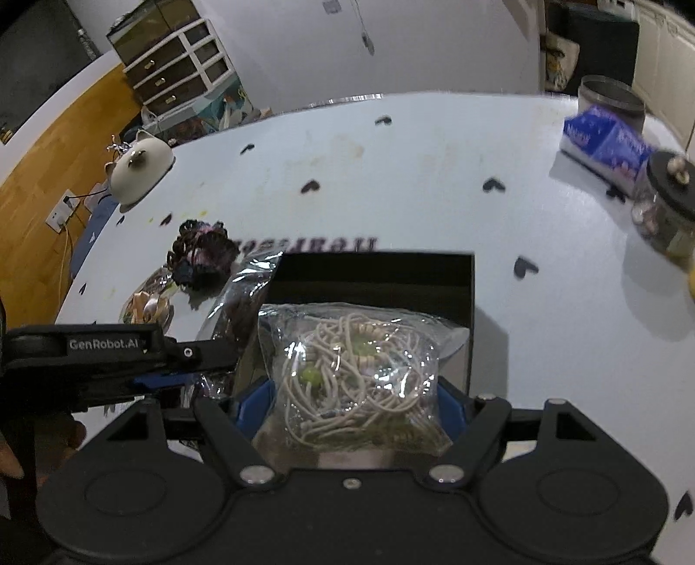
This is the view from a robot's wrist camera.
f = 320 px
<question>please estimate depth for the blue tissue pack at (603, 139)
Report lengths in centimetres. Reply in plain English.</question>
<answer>Relative to the camera, the blue tissue pack at (603, 139) sits at a depth of 25.8 centimetres.</answer>
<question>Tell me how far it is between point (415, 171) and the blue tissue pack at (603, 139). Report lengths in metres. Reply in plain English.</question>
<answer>The Euclidean distance from point (415, 171) to the blue tissue pack at (603, 139) measures 0.248 metres.</answer>
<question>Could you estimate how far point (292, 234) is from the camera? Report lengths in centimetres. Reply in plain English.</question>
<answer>Point (292, 234) is at a depth of 37.8 centimetres.</answer>
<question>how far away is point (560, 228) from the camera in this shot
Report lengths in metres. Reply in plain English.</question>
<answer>Seen from the camera, point (560, 228) lies at a depth of 0.280 metres.</answer>
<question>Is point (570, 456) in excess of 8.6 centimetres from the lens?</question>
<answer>Nope.</answer>
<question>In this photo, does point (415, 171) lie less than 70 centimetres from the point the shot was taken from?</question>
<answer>Yep.</answer>
